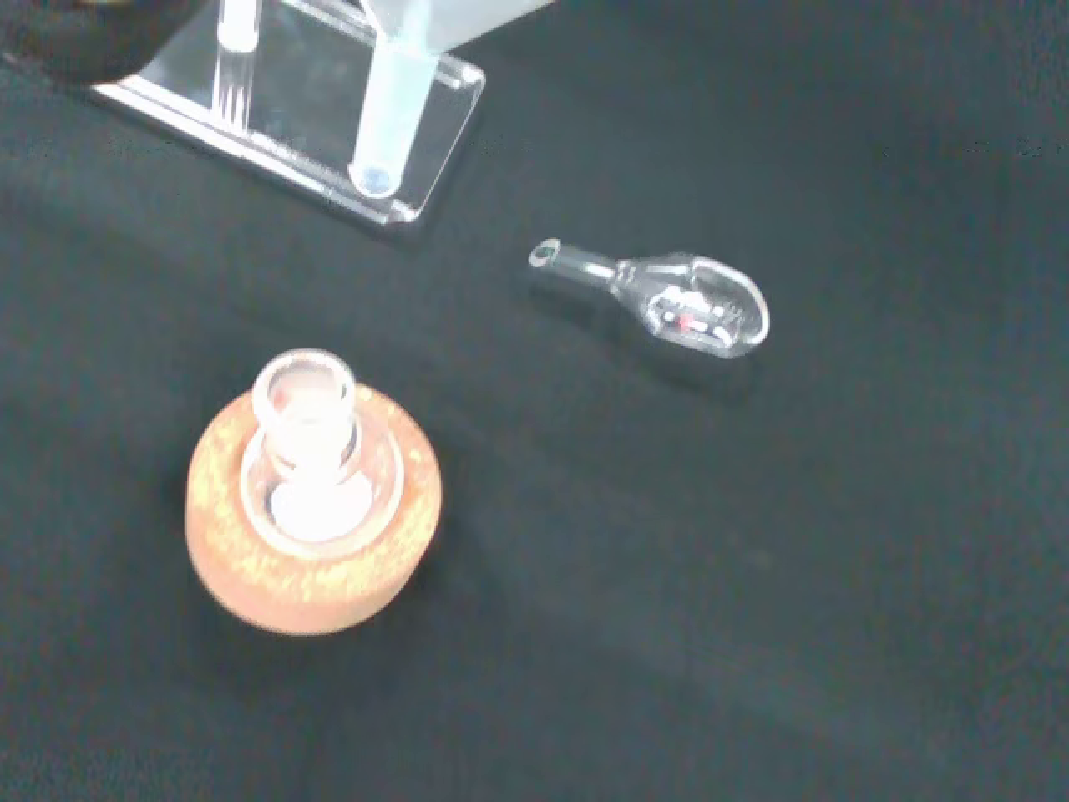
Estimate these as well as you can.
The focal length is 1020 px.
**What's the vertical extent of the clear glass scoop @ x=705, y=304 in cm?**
2.1 cm

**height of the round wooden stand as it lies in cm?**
3.0 cm

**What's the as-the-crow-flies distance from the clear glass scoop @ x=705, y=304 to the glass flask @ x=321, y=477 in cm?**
20.2 cm

